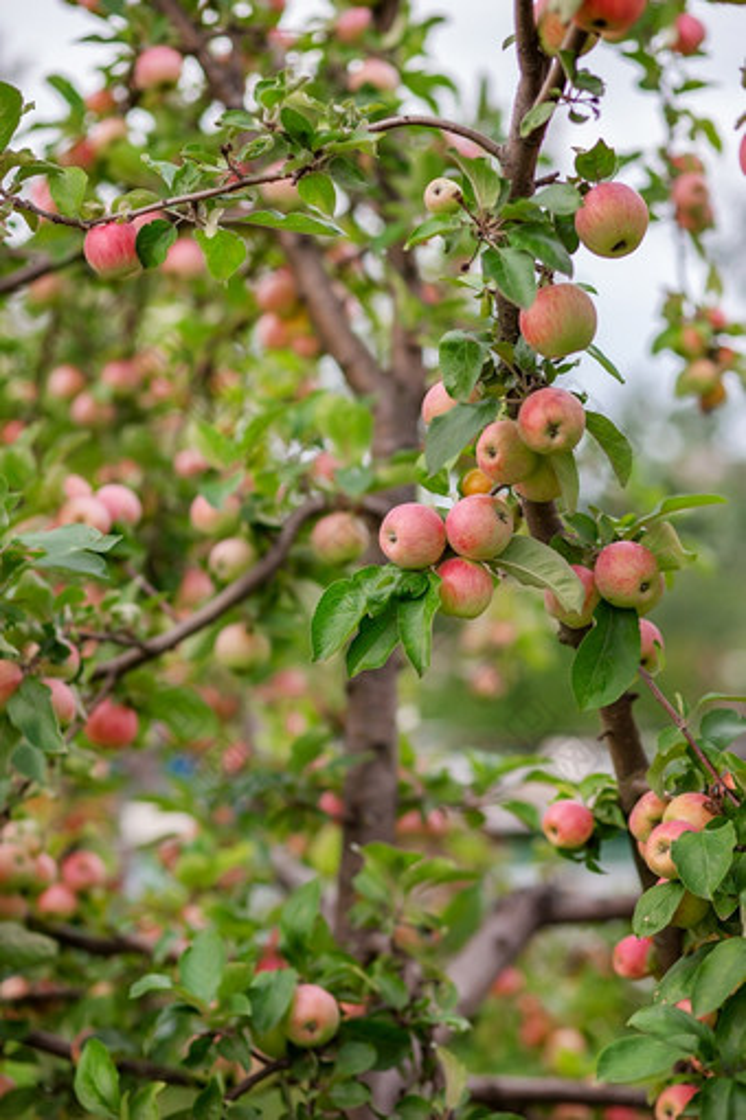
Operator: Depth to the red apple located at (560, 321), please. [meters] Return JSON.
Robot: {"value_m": 1.2}
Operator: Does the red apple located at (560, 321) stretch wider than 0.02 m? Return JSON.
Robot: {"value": true}
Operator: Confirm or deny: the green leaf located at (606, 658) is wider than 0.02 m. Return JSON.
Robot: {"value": true}
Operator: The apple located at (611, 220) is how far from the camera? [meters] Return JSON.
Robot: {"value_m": 1.2}
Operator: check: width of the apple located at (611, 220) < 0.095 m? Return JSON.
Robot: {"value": true}
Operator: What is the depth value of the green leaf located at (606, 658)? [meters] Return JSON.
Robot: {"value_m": 1.3}
